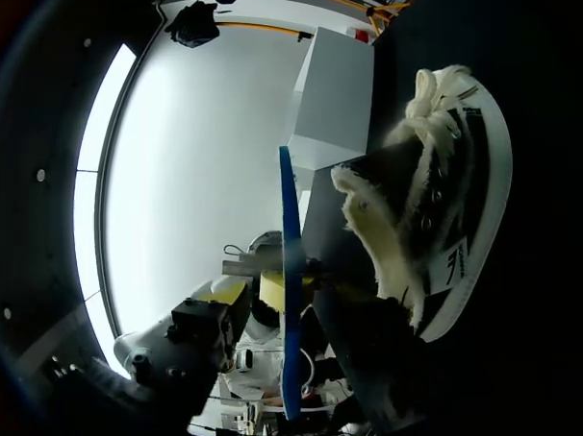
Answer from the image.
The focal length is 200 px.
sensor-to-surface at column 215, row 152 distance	1.43 metres
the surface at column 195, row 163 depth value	1.42 metres
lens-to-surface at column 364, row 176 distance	0.10 metres
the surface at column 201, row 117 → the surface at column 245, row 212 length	0.87 metres
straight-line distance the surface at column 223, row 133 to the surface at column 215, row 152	0.16 metres
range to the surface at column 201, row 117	1.37 metres
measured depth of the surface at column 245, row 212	1.52 metres
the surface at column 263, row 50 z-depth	1.33 metres
